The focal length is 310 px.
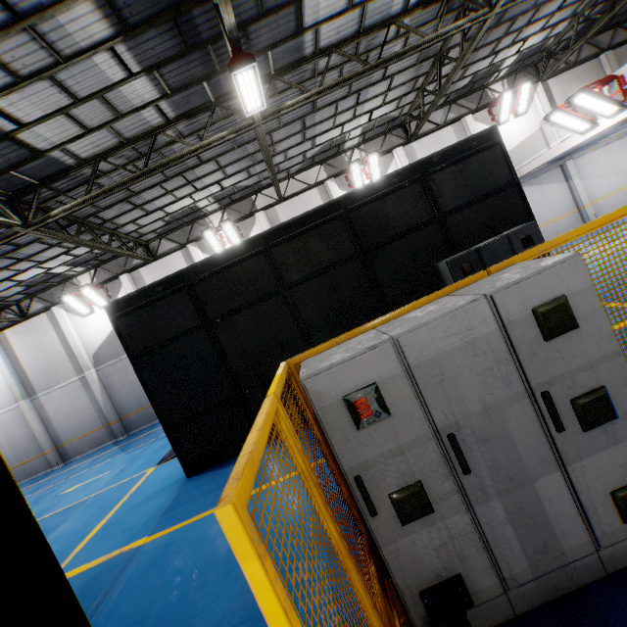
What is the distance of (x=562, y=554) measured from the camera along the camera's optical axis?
2197 millimetres

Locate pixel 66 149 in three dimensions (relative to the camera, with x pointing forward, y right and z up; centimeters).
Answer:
(859, -678, 450)

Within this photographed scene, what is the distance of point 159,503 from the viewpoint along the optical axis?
684cm

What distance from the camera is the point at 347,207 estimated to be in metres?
7.24

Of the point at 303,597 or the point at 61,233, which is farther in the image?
the point at 61,233

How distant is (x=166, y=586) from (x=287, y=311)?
5.07 meters

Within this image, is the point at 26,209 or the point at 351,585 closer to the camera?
the point at 351,585

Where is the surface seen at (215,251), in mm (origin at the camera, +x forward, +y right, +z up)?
(16688, -5241, 3311)

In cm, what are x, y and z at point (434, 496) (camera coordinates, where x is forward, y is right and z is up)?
(217, 84, -126)

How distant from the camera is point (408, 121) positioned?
52.7 feet

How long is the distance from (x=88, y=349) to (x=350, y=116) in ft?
58.2

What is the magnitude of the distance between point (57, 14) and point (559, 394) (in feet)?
30.5

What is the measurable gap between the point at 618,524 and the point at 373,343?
2.13 meters

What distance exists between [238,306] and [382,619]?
620 cm

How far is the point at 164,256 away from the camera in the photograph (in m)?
16.9

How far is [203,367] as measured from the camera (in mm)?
7426

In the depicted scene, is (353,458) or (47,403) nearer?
(353,458)

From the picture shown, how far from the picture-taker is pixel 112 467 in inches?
466

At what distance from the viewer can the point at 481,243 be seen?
704 centimetres

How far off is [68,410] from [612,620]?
21.9 metres

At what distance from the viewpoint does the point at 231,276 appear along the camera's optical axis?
7.34m

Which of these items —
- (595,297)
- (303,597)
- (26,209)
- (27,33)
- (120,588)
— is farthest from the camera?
(26,209)

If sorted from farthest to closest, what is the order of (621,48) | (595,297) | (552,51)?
(621,48)
(552,51)
(595,297)
